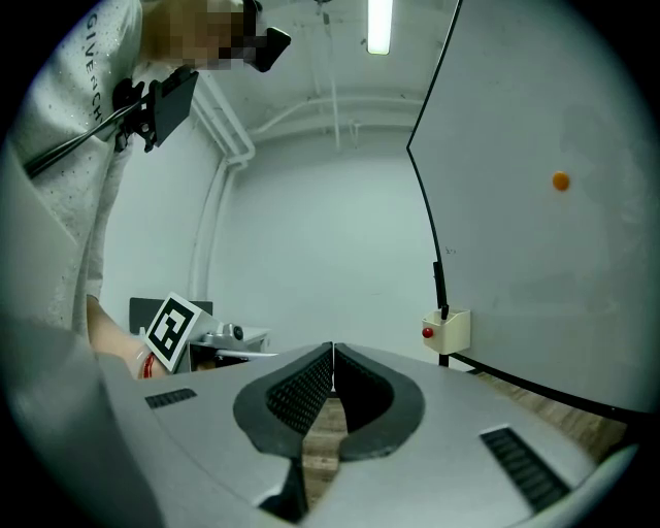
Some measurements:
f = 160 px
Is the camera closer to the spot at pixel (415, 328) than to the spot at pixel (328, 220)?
yes
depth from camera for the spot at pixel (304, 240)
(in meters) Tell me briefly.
Somewhere near 1.88 metres.
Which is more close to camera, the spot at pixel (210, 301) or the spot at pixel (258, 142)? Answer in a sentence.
The spot at pixel (210, 301) is closer to the camera.
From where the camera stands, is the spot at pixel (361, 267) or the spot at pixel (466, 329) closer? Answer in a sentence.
Pretty sure it's the spot at pixel (466, 329).
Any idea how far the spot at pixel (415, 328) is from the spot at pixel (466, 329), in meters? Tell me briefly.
Approximately 1.42 metres.
